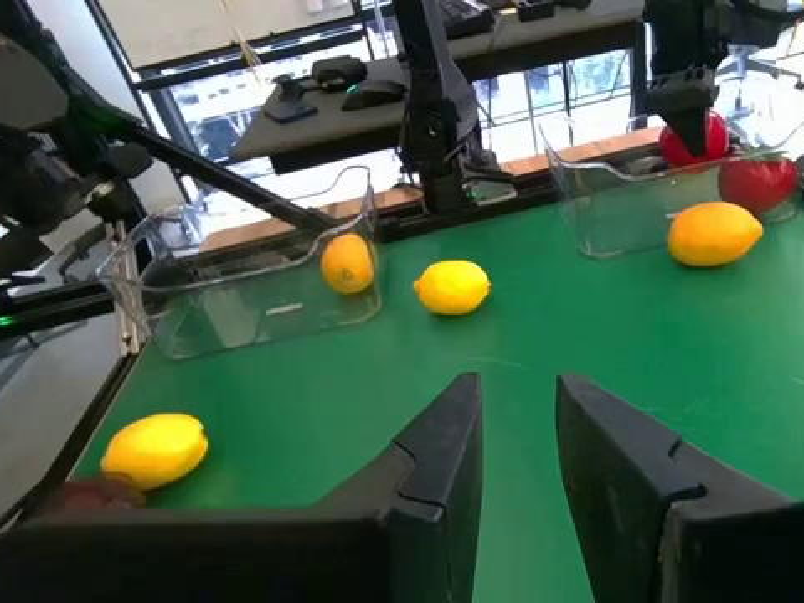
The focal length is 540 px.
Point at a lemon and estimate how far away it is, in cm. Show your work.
Pixel: (156, 449)
Edges: (140, 419), (166, 483)
Size in the image = √((166 - 140)² + (483 - 419)²) = 69 px
True size ≈ 5.0 cm
Distance = focal length × true size / size in the image = 540 × 5.0 / 69 = 39.1 cm
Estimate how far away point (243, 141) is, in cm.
99.2
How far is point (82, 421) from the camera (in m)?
0.48
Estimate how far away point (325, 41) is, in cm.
305.1
